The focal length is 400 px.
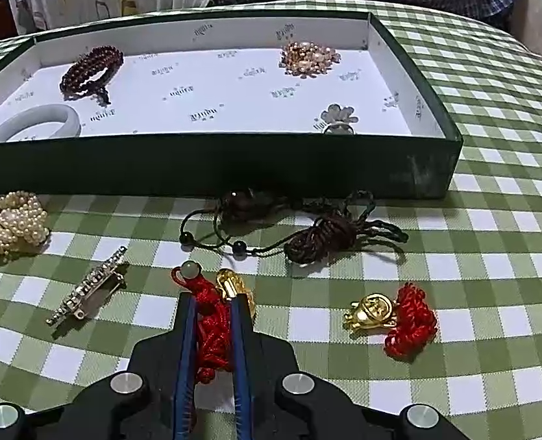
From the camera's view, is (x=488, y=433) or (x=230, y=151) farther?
(x=230, y=151)

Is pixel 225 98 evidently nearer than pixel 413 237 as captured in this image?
No

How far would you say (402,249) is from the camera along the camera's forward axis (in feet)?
0.557

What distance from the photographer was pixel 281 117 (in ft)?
0.811

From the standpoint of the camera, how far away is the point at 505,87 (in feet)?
0.988

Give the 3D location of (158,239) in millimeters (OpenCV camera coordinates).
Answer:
(-50, 9, 174)

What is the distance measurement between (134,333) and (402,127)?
0.194m

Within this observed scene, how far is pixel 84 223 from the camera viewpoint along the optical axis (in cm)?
18.1

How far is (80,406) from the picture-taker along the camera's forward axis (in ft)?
0.205

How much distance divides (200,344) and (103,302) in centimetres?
6.1

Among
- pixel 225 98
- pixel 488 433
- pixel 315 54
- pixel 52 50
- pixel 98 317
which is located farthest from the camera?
pixel 52 50

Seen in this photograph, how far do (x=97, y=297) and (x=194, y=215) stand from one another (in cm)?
6.0

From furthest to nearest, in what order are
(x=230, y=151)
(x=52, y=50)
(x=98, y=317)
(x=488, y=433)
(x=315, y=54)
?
(x=52, y=50), (x=315, y=54), (x=230, y=151), (x=98, y=317), (x=488, y=433)

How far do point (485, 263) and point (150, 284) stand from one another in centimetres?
14.6

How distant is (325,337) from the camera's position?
0.140 metres

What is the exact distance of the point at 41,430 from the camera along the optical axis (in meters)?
0.060

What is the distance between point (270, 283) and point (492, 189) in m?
0.138

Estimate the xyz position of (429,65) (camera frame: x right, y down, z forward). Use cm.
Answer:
(14.7, -13.6, 32.4)

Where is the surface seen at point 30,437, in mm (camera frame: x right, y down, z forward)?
(-43, 42, 57)

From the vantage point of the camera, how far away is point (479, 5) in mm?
1087

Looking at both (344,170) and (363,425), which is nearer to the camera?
(363,425)

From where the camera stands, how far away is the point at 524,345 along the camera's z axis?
0.131m
